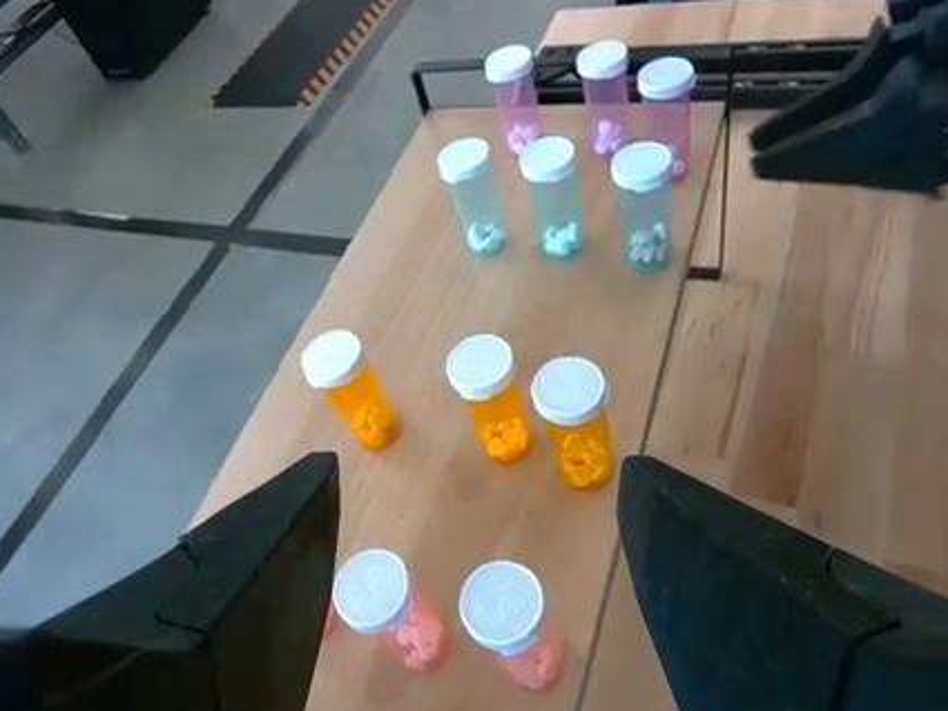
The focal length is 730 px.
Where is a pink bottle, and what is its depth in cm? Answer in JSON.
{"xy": [668, 76], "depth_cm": 35.8}
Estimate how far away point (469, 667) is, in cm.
27.2
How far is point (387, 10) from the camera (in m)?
2.904
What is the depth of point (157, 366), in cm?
200.0
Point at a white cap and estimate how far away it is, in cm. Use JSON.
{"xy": [502, 596], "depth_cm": 22.4}
